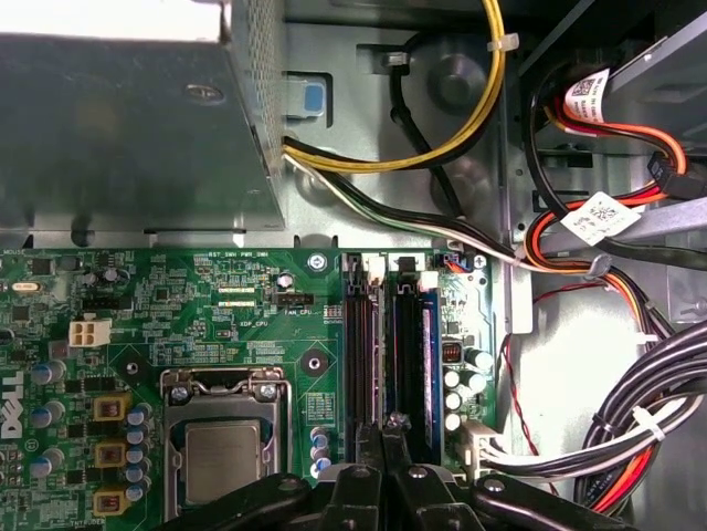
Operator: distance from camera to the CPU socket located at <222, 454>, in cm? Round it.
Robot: It's roughly 18 centimetres from the lens.
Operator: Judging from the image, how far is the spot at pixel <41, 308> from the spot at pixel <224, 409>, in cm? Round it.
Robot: The distance is about 9 centimetres.
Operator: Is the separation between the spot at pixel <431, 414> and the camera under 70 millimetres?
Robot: No.
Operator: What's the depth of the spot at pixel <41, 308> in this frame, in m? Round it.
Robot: It's 0.18 metres away.
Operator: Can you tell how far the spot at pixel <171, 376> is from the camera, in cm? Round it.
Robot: About 18 centimetres from the camera.
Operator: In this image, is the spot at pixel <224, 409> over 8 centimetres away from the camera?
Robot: Yes.
